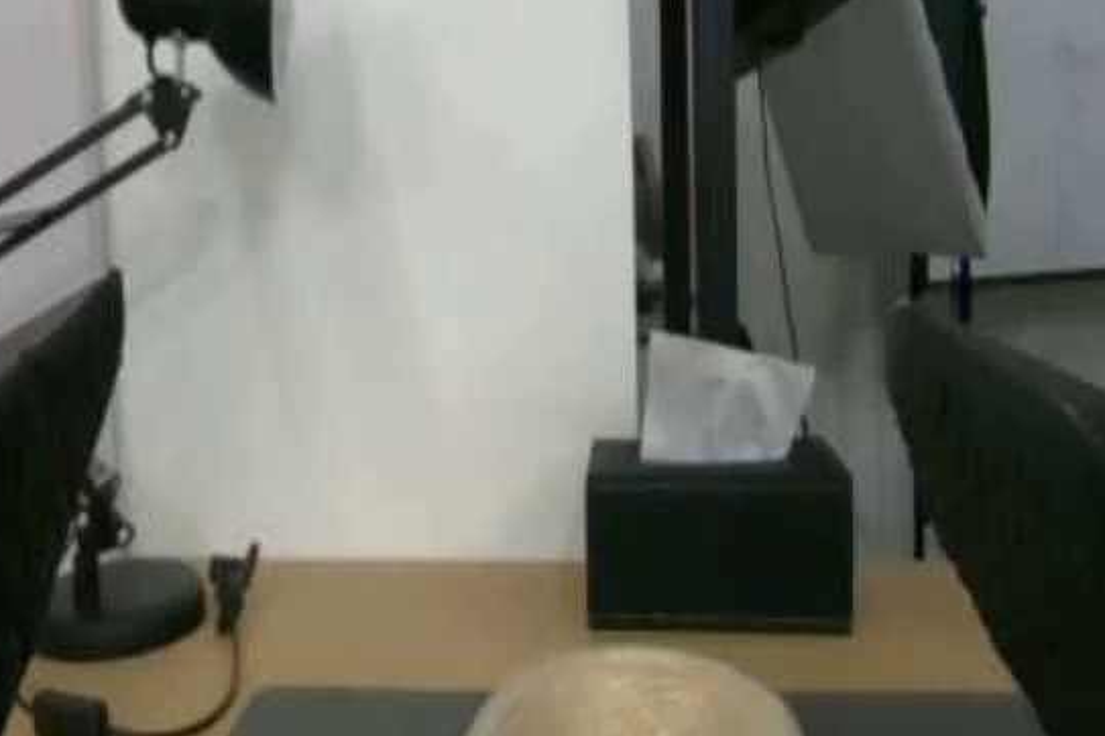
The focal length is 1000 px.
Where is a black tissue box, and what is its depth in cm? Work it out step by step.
Location: (741, 549)
Opposite edges: (587, 533), (851, 533)
Size in pixels = 851 - 587 = 264 px
Physical size ≈ 19.7 cm
Distance from the camera = focal length · physical size / size in pixels = 1000 · 19.7 / 264 = 74.6 cm
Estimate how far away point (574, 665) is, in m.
0.544
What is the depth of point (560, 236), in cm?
93.3
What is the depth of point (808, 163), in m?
2.147
